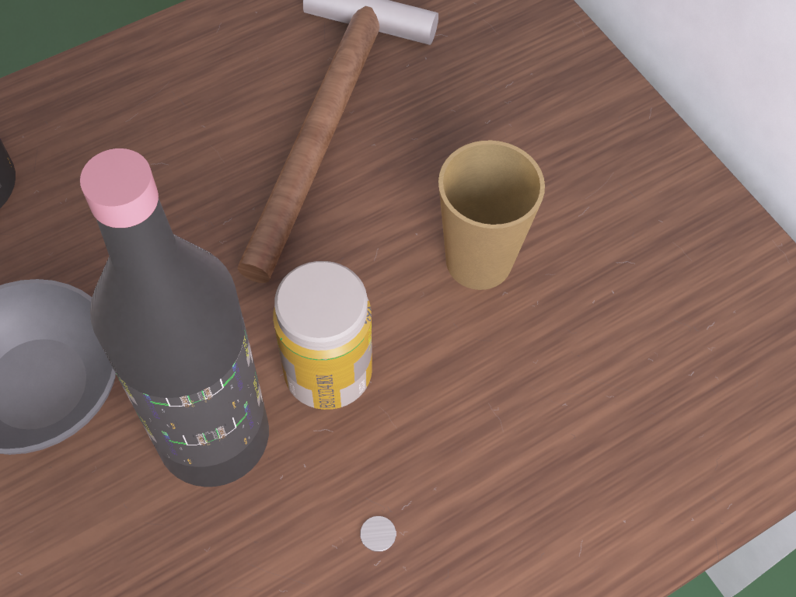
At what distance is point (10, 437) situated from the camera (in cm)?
70.2

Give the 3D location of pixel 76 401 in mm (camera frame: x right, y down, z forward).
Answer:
(-219, 70, 722)

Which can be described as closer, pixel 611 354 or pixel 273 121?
pixel 611 354

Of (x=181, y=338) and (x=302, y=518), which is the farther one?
(x=302, y=518)

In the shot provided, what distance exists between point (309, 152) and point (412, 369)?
18.6 cm

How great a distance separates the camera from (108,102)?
2.784ft

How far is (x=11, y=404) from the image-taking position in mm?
720

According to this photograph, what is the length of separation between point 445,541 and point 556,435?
10.6cm

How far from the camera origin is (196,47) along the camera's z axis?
877 mm

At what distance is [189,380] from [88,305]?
205 mm

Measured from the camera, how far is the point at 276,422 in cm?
72.1

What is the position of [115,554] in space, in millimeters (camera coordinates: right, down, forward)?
(-181, 164, 677)

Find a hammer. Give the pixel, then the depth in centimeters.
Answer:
(326, 116), 81.6 centimeters

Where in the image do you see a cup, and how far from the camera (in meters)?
[490, 199], 0.758 meters

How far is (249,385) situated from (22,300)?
21.4cm

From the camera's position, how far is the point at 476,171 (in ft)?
2.403

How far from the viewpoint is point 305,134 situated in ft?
2.644

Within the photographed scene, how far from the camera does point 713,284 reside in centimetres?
77.8
